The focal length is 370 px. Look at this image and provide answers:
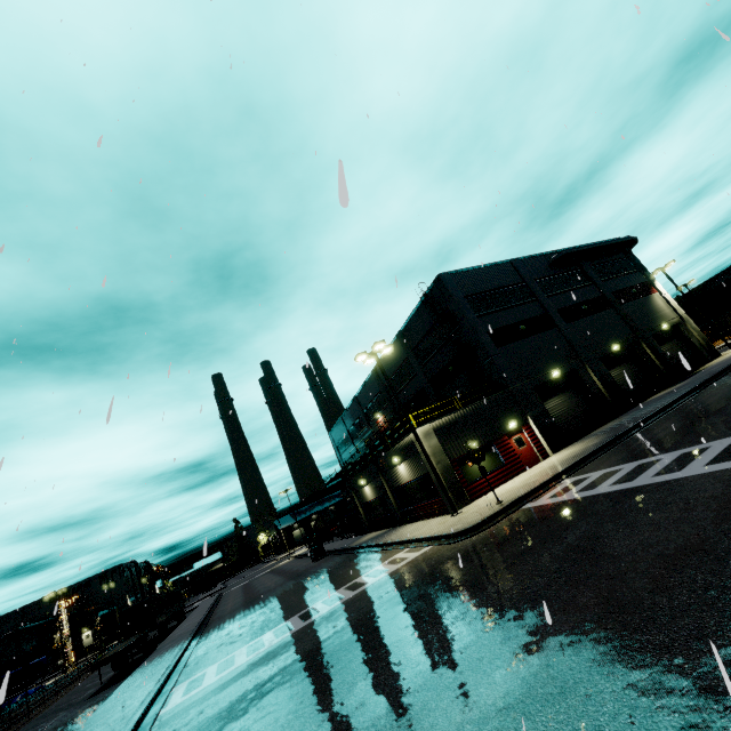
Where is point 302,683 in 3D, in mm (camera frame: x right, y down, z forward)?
(-1406, 7058, 8109)

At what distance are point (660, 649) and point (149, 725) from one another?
13113 millimetres

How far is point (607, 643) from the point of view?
4.66 metres

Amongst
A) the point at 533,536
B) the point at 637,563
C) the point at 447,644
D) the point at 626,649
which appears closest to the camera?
the point at 626,649

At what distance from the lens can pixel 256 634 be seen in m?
15.5

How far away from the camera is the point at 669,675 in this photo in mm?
3756

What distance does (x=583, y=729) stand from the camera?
3.64 m

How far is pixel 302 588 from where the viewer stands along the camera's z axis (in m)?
21.8

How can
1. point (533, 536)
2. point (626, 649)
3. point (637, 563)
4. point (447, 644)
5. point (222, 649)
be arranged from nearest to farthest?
point (626, 649) < point (637, 563) < point (447, 644) < point (533, 536) < point (222, 649)

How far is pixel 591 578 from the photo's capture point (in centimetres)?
645

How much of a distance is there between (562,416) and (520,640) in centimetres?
2304

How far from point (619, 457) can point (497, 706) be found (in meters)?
13.4

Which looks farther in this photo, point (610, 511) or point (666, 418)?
point (666, 418)

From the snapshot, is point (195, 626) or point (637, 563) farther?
point (195, 626)

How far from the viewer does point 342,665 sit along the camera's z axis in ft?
26.3

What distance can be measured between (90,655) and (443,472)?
82.2 meters

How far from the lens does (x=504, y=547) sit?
416 inches

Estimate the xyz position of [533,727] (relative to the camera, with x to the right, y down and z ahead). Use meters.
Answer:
(1.82, 3.91, 3.96)

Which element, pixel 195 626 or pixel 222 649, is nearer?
pixel 222 649

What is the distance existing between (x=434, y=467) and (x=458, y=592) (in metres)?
10.7

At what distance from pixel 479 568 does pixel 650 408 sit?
1936 centimetres

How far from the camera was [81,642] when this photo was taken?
75.0 m

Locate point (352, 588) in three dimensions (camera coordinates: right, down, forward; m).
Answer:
(-0.54, 9.21, 15.07)
